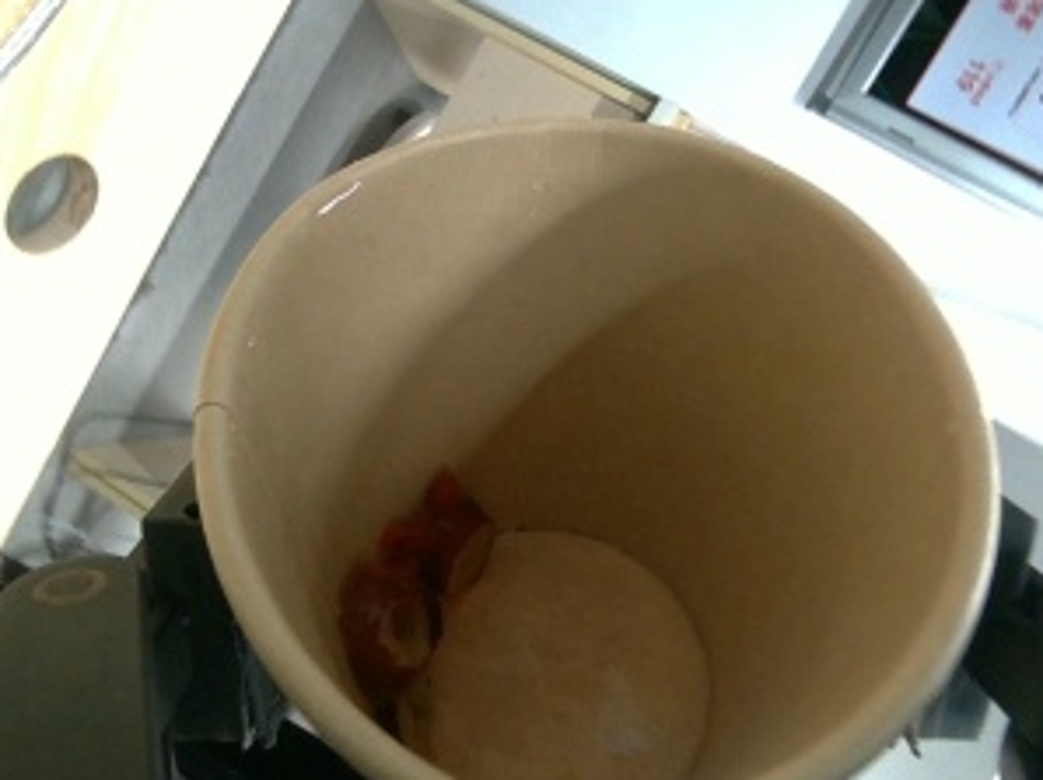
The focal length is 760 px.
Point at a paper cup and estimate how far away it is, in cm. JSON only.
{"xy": [586, 421], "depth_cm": 13.9}
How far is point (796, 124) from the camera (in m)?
1.332
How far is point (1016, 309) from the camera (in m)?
1.321
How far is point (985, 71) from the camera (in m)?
1.251
